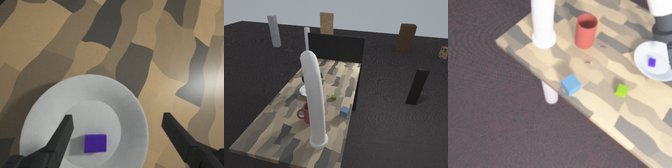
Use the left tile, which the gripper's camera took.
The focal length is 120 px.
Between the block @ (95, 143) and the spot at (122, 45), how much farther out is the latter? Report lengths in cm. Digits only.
6.1
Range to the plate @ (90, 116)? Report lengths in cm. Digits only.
17.6
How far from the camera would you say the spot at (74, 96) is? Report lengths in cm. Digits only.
17.3
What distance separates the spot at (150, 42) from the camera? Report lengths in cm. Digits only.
23.5
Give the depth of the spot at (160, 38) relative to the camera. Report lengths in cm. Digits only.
24.2
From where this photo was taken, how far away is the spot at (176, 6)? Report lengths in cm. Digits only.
27.4
